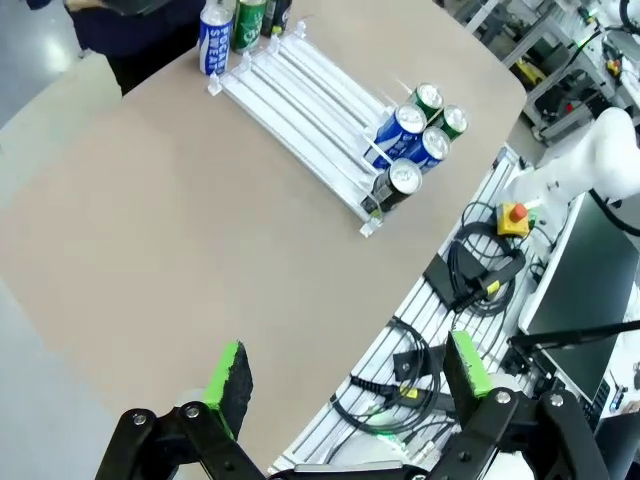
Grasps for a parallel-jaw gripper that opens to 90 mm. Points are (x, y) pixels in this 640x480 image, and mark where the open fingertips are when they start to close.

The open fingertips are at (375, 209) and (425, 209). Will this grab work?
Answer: No

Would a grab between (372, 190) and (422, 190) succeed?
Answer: Yes

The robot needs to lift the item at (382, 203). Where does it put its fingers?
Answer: [[381, 158], [405, 211]]

